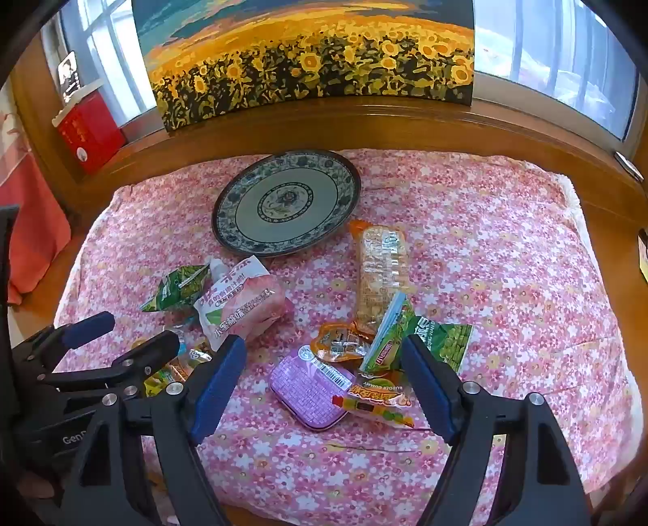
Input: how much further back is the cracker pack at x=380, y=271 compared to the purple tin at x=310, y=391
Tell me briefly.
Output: Around 0.035 metres, I think.
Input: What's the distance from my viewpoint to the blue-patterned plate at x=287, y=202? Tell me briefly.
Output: 0.277 metres, roughly.
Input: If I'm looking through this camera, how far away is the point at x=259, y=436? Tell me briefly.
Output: Roughly 0.135 metres from the viewpoint.
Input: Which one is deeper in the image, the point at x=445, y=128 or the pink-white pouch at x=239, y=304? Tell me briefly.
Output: The point at x=445, y=128 lies farther out.
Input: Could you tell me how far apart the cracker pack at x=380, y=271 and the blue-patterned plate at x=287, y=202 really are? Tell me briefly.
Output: They're about 0.147 metres apart.
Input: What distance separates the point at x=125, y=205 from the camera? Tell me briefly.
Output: 0.358 metres from the camera.
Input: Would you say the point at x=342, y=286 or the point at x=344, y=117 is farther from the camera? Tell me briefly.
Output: The point at x=344, y=117.
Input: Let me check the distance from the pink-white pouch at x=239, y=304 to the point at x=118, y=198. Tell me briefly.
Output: That's roughly 0.425 metres.
